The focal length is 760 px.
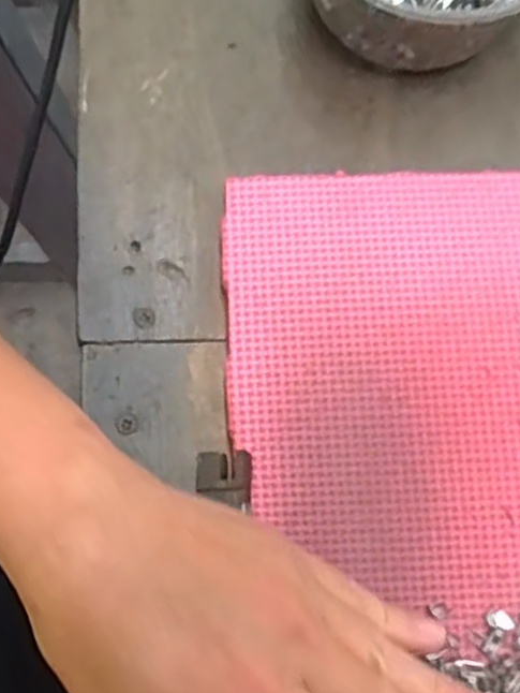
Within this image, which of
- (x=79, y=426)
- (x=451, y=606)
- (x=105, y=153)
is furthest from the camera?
(x=105, y=153)

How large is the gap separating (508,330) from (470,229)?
0.04 metres

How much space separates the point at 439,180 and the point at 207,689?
22.5 centimetres

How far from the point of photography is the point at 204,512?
238 mm

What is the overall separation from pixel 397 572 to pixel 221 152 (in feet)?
0.63

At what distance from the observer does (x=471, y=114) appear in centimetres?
35.9

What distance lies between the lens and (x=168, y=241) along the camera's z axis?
0.33m

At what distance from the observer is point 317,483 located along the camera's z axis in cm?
28.8

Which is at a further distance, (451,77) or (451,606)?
(451,77)

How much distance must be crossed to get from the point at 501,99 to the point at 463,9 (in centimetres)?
7.0

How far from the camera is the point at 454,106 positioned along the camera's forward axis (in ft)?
1.18

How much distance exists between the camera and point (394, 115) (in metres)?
0.35

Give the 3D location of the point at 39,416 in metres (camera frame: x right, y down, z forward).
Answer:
(-0.072, 0.023, 0.239)

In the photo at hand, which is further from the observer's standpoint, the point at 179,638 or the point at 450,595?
the point at 450,595

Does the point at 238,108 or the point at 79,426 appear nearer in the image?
the point at 79,426

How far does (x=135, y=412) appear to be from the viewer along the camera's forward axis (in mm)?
306

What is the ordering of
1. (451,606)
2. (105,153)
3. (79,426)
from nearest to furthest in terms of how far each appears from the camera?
(79,426), (451,606), (105,153)

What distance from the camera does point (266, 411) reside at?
0.971 feet

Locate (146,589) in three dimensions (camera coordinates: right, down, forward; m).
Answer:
(-0.032, 0.069, 0.206)

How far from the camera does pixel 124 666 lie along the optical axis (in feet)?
0.66

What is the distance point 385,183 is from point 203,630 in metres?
0.20

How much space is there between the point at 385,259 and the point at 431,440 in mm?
76

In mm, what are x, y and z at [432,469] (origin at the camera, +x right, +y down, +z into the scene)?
(65, 48, 292)
